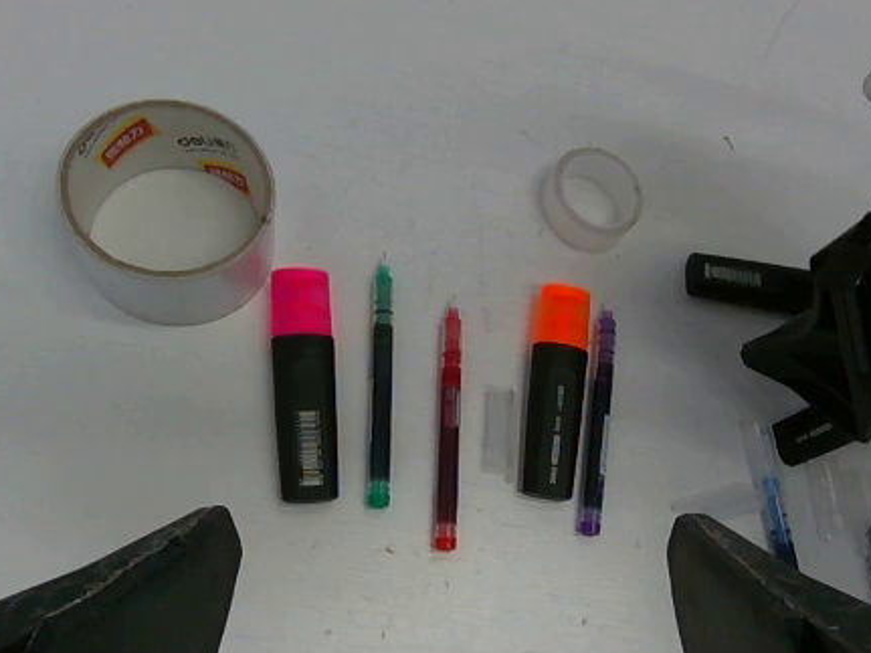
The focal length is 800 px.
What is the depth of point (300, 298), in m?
0.350
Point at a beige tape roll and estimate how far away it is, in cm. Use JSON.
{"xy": [136, 138], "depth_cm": 34.1}
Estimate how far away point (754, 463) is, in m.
0.406
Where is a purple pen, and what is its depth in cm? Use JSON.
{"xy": [603, 381], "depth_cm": 38.8}
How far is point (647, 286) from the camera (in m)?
0.419
